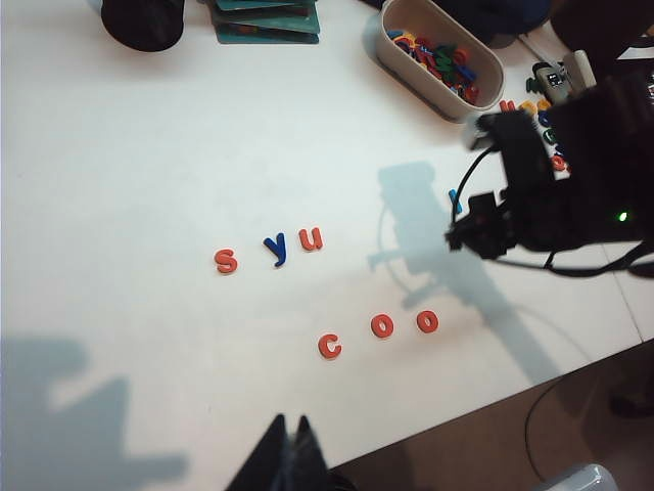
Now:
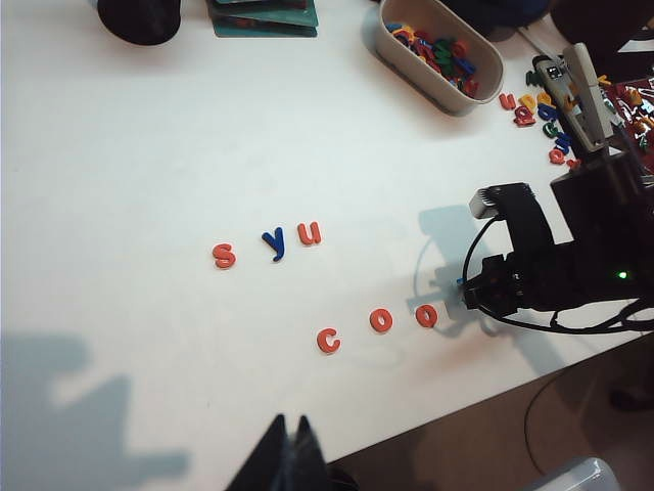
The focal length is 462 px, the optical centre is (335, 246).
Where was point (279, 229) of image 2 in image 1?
[281, 235]
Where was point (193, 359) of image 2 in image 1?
[194, 364]
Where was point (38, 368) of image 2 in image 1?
[39, 373]
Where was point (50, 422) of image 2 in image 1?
[50, 427]
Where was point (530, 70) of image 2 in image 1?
[531, 76]
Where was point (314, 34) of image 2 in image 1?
[315, 41]
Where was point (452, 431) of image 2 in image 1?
[452, 437]
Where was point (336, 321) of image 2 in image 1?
[337, 327]
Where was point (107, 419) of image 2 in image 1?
[108, 425]
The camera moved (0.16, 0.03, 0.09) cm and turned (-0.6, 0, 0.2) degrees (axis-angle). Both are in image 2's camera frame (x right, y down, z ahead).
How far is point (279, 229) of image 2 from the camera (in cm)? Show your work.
Same point in image 1: (281, 235)
Lens distortion: small
Corrected for the turn = (281, 235) rotated by (0.6, 0, -0.2) degrees = (281, 230)
Parallax in x = 281 − 279 = 2 px, too small to triangulate
Depth by eye ≈ 48.8 cm
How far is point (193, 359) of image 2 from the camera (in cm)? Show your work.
Same point in image 1: (194, 364)
Lens distortion: small
Corrected for the turn = (194, 364) rotated by (0.6, 0, -0.2) degrees = (195, 359)
Parallax in x = 195 − 193 = 2 px, too small to triangulate
Depth by eye ≈ 42.2 cm
